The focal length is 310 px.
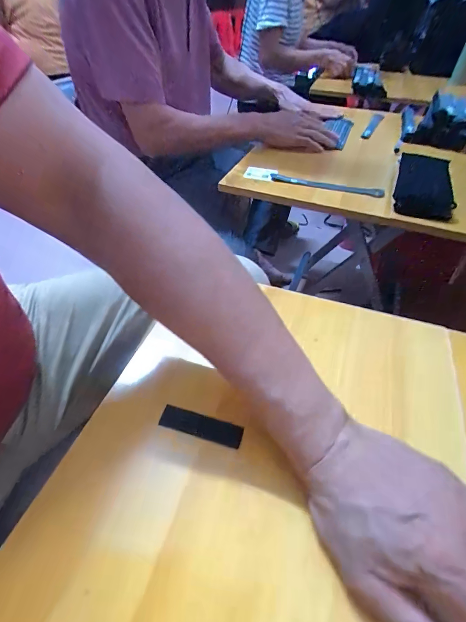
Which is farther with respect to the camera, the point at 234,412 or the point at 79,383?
the point at 79,383

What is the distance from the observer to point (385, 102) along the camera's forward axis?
103.9 cm

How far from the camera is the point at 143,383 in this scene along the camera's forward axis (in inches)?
10.97

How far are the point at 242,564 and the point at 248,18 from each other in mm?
1997

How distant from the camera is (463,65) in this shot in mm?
1116

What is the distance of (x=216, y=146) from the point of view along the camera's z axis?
76.9 centimetres

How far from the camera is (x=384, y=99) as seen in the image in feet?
3.375

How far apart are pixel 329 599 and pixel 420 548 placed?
0.069m

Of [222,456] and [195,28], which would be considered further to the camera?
[195,28]

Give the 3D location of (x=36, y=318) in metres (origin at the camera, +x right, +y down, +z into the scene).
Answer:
(-0.249, 0.009, 0.390)

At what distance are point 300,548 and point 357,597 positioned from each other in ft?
0.124

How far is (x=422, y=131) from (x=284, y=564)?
0.866 meters

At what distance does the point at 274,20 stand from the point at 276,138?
40.98 inches

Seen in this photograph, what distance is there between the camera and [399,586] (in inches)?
6.53

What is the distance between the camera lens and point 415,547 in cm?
16.2

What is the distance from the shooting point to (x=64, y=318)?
15.62 inches

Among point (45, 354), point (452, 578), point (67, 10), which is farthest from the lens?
point (67, 10)

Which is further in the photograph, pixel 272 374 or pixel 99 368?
pixel 99 368

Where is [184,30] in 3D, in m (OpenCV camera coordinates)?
(-0.105, -0.613, 0.673)

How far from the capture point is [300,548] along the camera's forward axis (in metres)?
0.203

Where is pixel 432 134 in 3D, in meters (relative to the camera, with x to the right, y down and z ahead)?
(0.454, -0.402, 0.702)

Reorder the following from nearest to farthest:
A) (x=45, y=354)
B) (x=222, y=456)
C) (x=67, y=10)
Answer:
1. (x=222, y=456)
2. (x=45, y=354)
3. (x=67, y=10)

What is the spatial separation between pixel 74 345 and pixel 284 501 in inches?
12.68
